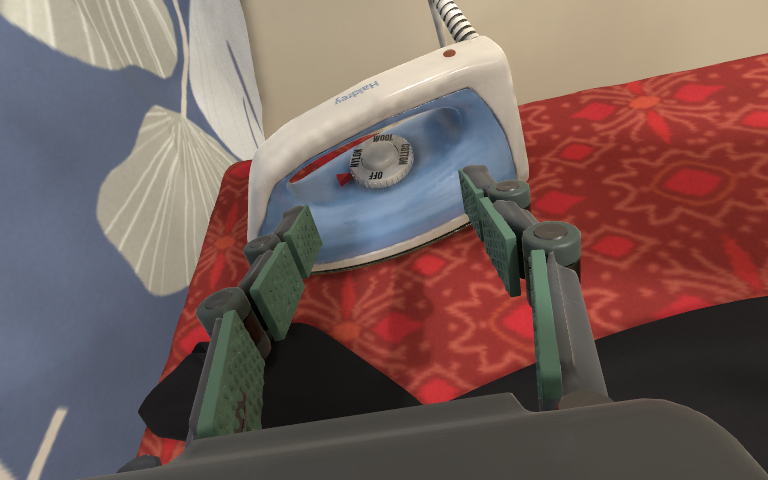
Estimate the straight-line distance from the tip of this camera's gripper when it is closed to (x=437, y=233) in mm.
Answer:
124

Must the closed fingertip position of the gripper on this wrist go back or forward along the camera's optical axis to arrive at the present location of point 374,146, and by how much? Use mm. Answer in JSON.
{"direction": "forward", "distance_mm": 108}

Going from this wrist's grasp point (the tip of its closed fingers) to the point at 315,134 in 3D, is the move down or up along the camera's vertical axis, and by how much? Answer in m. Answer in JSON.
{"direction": "up", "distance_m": 0.059}

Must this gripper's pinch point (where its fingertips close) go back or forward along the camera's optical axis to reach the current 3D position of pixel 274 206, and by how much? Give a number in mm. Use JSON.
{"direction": "forward", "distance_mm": 87}

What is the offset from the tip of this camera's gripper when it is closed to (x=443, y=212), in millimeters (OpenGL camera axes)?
(44, 13, -102)

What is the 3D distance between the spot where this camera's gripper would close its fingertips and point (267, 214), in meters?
0.125

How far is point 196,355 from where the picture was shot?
0.933 ft

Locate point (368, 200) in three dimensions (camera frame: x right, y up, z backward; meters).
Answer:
(-0.012, 0.030, -0.270)

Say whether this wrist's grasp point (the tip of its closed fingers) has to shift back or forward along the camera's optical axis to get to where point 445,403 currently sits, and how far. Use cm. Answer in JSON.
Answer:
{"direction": "back", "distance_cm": 11.7}

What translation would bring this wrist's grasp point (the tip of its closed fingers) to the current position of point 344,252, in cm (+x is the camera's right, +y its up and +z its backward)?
(-3.2, -1.7, -11.1)

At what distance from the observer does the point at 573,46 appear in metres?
0.529

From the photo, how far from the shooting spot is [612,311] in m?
0.237

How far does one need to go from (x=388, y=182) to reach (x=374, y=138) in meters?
0.047

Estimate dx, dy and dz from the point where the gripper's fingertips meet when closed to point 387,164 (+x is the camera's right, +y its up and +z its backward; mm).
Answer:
(2, 49, -100)

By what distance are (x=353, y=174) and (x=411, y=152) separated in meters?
0.047

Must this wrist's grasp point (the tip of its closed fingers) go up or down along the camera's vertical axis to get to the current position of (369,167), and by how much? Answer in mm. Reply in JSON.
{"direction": "up", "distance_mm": 47}

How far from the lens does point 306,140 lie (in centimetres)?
22.8

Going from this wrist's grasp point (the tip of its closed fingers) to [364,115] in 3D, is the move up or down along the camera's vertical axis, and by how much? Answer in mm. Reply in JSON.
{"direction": "up", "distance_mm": 71}

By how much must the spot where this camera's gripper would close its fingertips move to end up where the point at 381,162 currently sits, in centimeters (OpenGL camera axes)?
(-0.3, 5.0, -9.8)

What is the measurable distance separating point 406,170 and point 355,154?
4.6 cm
